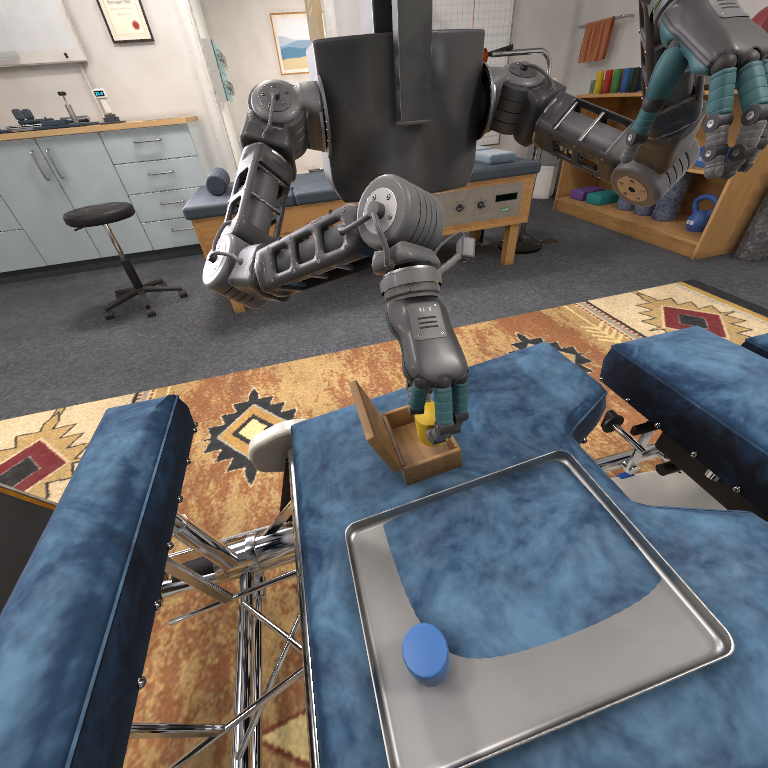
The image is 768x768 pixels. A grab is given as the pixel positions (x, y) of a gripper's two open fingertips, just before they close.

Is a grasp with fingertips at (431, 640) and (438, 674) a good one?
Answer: No

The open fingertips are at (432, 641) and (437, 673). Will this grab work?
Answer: No

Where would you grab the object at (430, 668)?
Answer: [[399, 677], [457, 640]]

